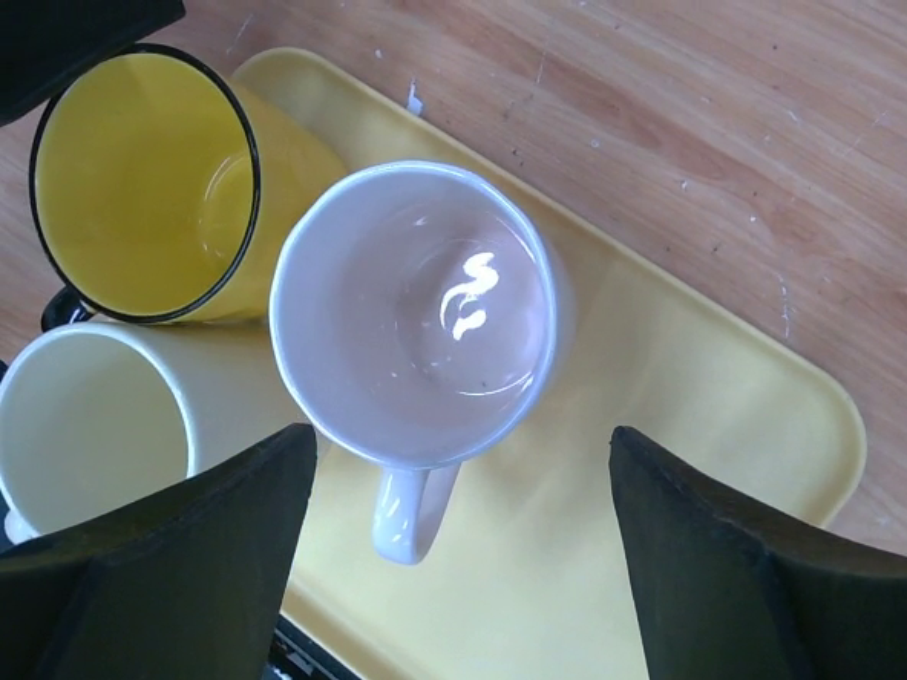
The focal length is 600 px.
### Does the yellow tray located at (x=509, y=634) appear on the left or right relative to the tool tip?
Right.

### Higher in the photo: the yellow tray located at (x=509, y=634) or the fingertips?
The fingertips.

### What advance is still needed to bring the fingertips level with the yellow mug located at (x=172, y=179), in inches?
5.4in.

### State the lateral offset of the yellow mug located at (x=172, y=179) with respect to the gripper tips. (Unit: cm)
12.4cm to the left.

